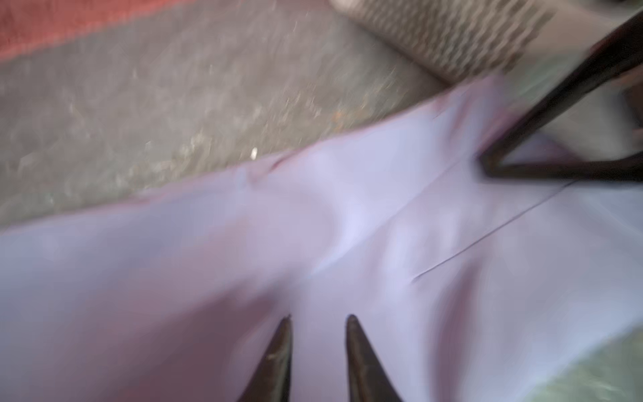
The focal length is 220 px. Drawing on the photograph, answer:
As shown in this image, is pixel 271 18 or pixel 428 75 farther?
pixel 271 18

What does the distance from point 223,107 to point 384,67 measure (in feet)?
0.642

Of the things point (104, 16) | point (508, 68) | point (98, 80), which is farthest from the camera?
point (104, 16)

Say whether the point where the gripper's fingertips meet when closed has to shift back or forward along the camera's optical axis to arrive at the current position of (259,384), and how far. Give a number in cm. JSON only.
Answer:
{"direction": "back", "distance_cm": 3.2}

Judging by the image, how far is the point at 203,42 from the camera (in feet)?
0.940

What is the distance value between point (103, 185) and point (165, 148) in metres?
0.056

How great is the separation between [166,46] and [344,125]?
0.243 m

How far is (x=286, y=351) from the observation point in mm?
74

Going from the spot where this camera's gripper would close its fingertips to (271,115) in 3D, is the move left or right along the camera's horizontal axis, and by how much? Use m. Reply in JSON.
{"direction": "left", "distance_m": 0.049}

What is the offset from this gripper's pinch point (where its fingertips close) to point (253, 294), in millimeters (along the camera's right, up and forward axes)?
(-39, -4, 45)

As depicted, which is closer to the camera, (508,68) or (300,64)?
(508,68)

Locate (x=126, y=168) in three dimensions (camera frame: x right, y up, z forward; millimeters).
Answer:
(-171, 26, 201)

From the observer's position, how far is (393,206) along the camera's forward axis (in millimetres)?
163

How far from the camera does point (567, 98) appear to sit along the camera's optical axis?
105mm

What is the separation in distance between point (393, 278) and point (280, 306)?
0.240 feet

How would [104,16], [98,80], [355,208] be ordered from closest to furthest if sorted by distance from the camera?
[355,208]
[98,80]
[104,16]

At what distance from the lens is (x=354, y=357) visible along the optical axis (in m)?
0.072

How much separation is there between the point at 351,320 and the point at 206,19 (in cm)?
38.9

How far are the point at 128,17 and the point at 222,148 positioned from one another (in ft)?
0.856

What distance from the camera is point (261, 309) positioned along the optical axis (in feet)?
0.447

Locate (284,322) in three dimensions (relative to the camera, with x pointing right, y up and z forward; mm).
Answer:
(-14, -45, 90)

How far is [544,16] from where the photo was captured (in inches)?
6.56

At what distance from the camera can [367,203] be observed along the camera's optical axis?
16.5 centimetres

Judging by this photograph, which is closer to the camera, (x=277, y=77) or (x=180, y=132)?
(x=180, y=132)

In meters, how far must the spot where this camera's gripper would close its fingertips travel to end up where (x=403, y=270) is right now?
0.078

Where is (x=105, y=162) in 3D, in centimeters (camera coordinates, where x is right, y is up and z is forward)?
(-19.1, 3.1, 20.2)

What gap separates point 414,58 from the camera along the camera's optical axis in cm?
28.1
